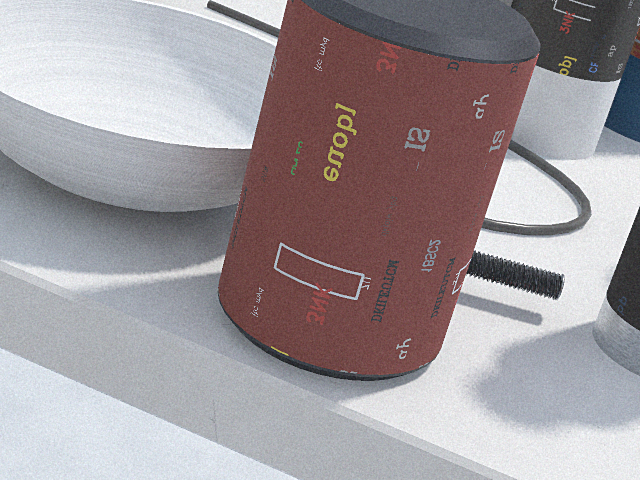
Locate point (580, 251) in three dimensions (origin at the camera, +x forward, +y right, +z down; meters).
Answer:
(0.534, 0.104, 0.005)

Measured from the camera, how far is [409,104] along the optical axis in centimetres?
35.8

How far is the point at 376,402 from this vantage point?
0.393 m

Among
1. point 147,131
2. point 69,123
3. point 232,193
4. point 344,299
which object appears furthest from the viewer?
point 147,131

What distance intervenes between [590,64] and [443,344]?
0.731 ft

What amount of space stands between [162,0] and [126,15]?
0.162 metres

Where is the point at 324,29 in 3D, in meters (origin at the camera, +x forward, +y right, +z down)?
(0.361, 0.001, -0.057)

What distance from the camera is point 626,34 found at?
23.97 inches

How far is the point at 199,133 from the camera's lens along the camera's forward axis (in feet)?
1.735

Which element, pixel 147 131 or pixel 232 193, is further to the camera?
pixel 147 131

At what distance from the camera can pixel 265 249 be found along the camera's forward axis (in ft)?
1.279

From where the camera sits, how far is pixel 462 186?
0.376m

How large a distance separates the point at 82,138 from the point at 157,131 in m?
0.111

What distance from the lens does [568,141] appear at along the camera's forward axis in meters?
0.625

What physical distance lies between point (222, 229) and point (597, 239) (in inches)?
6.63

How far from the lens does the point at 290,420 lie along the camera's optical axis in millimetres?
393

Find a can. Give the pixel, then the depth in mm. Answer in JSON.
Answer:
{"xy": [372, 178], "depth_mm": 368}
